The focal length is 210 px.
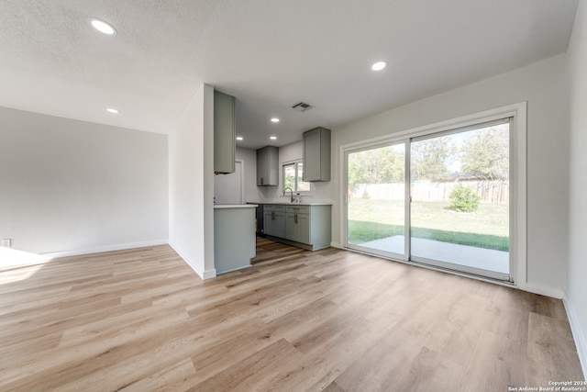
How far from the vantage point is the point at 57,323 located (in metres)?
1.75

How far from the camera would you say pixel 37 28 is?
5.80 ft

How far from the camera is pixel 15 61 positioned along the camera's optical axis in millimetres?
2191

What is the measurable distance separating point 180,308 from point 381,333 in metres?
1.79

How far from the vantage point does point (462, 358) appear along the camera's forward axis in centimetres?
137

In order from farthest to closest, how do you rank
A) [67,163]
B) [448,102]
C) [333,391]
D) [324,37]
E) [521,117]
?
[67,163], [448,102], [521,117], [324,37], [333,391]

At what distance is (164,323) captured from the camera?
1.76 metres

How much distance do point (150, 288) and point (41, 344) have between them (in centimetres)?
93

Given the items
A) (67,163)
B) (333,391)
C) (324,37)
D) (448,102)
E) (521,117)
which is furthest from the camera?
(67,163)

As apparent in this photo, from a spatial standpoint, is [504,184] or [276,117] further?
[276,117]

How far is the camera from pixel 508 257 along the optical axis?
98.3 inches

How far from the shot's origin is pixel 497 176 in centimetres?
255

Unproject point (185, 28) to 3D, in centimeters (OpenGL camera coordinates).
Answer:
(-91, 142, -179)

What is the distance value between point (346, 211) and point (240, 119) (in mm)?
2704

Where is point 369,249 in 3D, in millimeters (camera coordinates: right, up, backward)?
(1392, -979, -3883)

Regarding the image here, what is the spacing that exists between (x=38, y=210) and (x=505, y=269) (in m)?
6.94

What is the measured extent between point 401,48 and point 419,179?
1911 millimetres

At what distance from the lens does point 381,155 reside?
3740 millimetres

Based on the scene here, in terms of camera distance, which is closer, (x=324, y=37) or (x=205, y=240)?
(x=324, y=37)

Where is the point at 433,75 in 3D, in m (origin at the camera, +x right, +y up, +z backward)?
(1.65, 1.42, -2.49)

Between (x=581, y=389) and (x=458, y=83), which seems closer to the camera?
(x=581, y=389)

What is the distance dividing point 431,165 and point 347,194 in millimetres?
1540

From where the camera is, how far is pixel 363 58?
218cm
